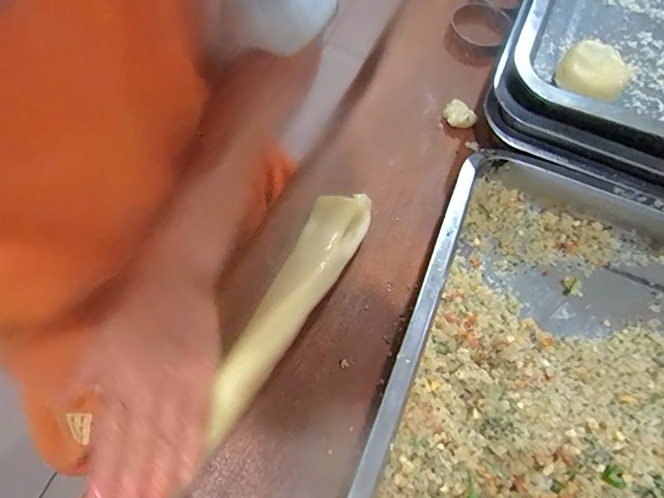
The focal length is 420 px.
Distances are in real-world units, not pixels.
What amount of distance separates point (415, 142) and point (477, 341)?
0.636 ft

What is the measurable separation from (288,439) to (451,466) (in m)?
0.107

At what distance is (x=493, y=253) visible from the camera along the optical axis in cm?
35.5

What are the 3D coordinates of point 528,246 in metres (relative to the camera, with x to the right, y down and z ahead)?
(0.167, -0.002, 0.364)

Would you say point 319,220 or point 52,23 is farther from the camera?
point 319,220

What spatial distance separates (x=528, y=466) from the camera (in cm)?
26.8

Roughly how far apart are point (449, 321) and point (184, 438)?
0.195 m

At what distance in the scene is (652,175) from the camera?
332 millimetres

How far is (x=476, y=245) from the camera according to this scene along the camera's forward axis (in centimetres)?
35.7

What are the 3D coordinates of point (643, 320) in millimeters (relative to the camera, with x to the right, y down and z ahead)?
(247, 57, 342)

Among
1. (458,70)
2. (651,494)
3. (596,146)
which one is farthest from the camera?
(458,70)

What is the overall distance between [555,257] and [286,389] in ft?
0.817

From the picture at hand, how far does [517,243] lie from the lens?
36.3 centimetres

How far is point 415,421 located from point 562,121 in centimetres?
24.8

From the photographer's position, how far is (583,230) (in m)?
0.362

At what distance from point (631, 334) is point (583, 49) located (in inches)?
9.10

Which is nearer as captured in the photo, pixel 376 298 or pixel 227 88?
pixel 227 88

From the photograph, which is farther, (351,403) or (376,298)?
(376,298)

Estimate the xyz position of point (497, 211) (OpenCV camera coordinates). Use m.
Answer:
(0.142, -0.033, 0.367)

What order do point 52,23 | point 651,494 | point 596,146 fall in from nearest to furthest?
point 52,23
point 651,494
point 596,146

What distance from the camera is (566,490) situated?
0.259 metres

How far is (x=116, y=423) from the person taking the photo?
0.243 metres

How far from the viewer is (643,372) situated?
11.95 inches
